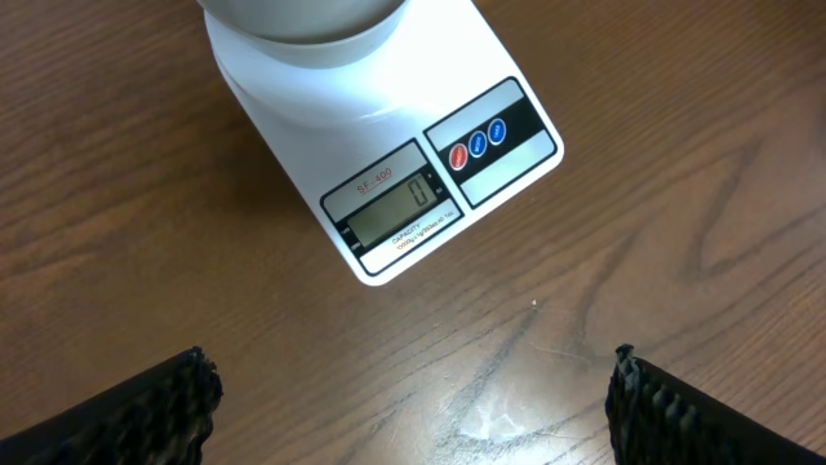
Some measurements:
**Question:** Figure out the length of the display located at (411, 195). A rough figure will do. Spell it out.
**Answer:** Five centimetres

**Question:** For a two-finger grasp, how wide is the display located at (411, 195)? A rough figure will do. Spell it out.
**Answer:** Two centimetres

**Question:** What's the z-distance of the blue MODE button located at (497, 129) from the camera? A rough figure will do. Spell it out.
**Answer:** Twenty-five centimetres

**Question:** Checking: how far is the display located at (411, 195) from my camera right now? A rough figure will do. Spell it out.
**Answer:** Twenty-five centimetres

